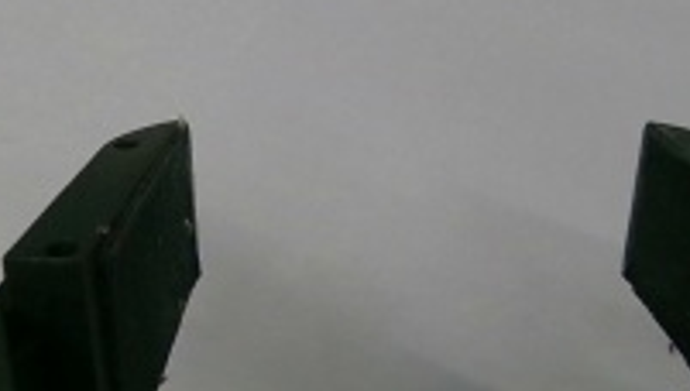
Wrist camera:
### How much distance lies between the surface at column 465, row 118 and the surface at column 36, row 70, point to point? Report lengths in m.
0.115 metres

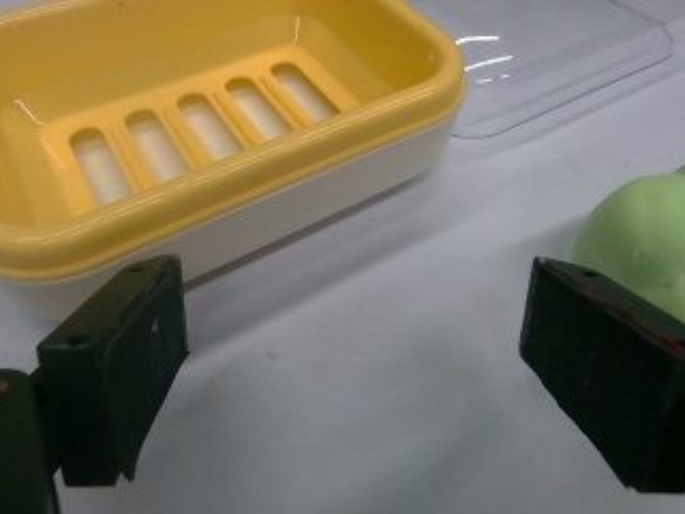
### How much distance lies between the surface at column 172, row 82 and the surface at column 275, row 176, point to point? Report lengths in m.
0.135 metres

